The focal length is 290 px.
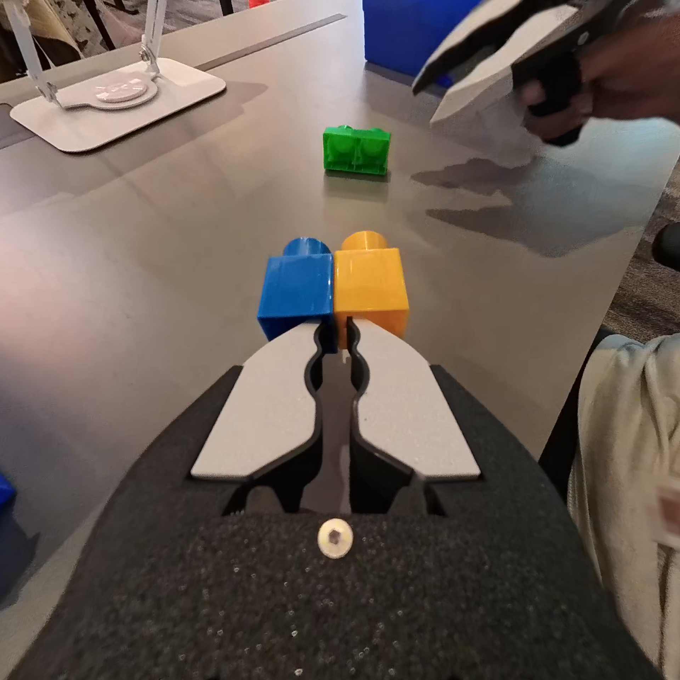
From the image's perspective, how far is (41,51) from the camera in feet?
3.507

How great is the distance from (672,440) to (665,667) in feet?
0.530

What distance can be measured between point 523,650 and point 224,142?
41.9 cm

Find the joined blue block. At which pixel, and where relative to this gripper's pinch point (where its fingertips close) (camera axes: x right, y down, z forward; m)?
[296,285], offset (-0.018, -0.015, -0.018)

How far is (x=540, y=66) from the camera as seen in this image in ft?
0.608

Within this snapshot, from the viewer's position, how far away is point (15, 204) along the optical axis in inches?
10.59

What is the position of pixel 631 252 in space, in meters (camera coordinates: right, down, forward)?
(0.243, -0.073, 0.238)

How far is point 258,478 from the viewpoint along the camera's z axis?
62mm

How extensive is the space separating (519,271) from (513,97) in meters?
0.125

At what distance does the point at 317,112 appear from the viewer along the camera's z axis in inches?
14.11

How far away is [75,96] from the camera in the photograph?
0.366 metres

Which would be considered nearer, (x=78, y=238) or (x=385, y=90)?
(x=78, y=238)

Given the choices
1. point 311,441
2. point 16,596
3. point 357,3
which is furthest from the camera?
point 357,3

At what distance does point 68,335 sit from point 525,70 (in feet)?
1.169

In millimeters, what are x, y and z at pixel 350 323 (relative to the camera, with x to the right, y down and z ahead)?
(4, -7, 119)

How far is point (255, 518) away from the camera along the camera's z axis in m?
0.052

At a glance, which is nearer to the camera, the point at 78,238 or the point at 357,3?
the point at 78,238

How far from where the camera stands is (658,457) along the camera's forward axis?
24.6 cm
